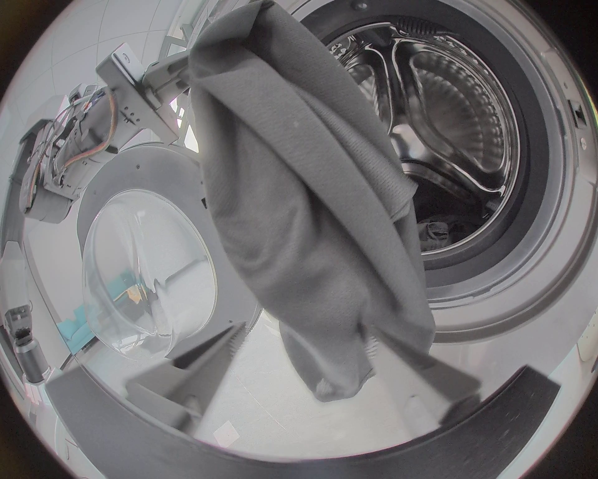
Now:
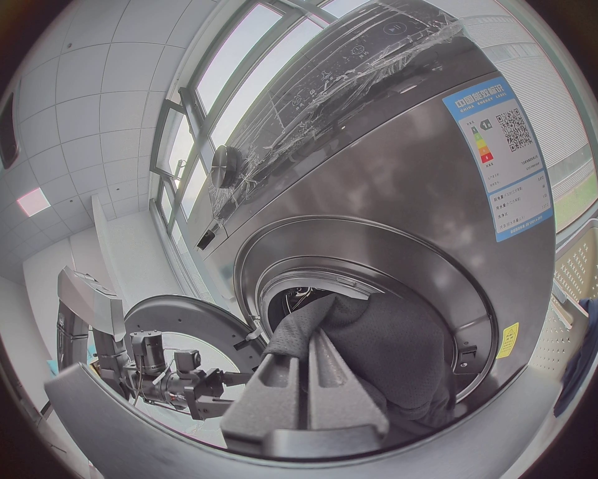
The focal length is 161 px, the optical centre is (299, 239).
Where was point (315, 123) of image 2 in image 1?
out of view
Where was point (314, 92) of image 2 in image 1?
out of view
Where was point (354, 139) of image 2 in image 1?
out of view
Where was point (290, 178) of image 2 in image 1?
out of view
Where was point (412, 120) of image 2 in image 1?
out of view
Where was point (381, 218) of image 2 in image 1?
out of view
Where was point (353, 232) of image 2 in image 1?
out of view
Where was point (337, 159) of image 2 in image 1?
out of view
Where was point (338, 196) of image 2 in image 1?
out of view
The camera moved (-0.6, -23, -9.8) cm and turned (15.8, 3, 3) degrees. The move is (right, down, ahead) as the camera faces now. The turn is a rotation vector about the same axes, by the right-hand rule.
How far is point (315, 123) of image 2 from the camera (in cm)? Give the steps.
Match in image 1: out of view, so can't triangulate
Depth by eye ≈ 11.3 cm
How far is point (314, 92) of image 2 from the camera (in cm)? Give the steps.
Match in image 1: out of view, so can't triangulate
Depth by eye ≈ 10.1 cm
